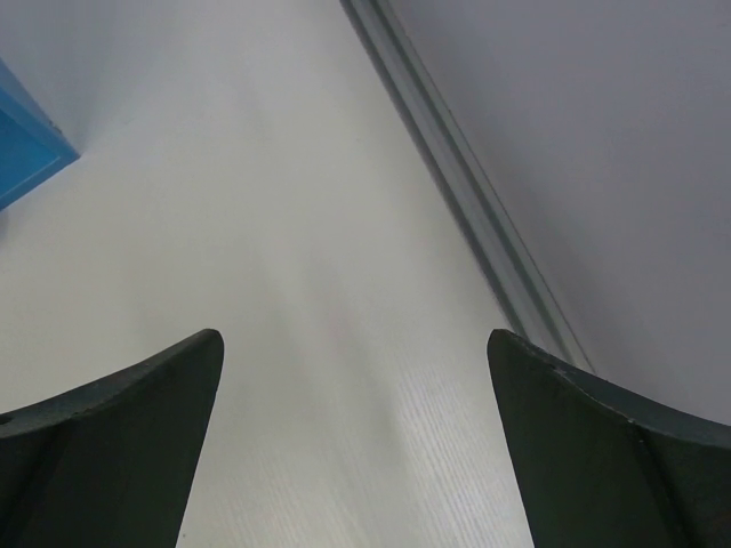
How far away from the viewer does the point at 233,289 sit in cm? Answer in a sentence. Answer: Relative to the camera, the point at 233,289 sits at a depth of 35.4 centimetres.
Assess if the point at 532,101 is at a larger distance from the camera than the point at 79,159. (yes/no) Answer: no
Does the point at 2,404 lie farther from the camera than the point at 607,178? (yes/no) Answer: yes
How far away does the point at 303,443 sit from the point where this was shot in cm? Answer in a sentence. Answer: The point at 303,443 sits 32.1 centimetres from the camera.
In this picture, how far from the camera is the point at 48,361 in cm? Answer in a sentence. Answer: From where the picture was taken, the point at 48,361 is about 33.7 centimetres away.
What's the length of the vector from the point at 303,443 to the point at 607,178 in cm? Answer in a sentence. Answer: The real-world distance between the point at 303,443 and the point at 607,178 is approximately 26.6 centimetres.
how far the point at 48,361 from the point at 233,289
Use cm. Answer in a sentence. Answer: Measured point to point, the point at 48,361 and the point at 233,289 are 14.8 centimetres apart.
